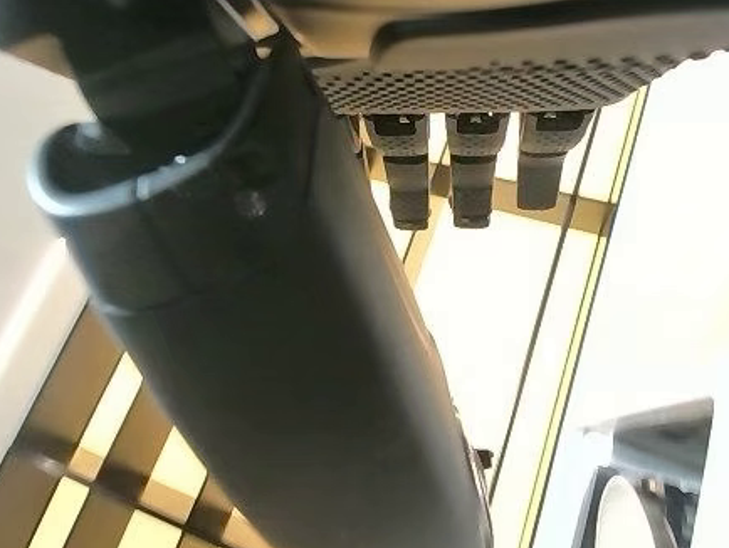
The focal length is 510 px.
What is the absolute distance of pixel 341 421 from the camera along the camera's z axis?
63mm

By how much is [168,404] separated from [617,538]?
524mm

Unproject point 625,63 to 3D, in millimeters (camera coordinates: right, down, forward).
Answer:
(33, -27, 63)

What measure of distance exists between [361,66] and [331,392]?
0.137 feet

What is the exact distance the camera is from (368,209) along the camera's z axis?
0.062 m

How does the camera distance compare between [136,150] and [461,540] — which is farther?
[461,540]

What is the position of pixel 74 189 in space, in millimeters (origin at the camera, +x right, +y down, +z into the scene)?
(-28, -8, 54)

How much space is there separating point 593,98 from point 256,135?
0.184 ft

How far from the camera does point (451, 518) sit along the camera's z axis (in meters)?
0.077

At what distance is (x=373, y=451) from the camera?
0.066 meters

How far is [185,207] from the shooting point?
0.051 metres

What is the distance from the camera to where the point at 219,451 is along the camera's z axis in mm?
65

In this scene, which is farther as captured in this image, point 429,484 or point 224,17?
point 429,484

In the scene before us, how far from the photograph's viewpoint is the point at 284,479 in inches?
2.61

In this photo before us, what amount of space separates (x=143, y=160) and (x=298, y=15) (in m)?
0.021

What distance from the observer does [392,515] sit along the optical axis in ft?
0.235

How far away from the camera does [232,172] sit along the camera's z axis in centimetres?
5.1

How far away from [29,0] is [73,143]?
13mm

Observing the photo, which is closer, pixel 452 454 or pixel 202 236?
pixel 202 236

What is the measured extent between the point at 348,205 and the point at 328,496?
0.039 metres

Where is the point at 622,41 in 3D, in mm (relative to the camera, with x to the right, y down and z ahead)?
(29, -26, 56)
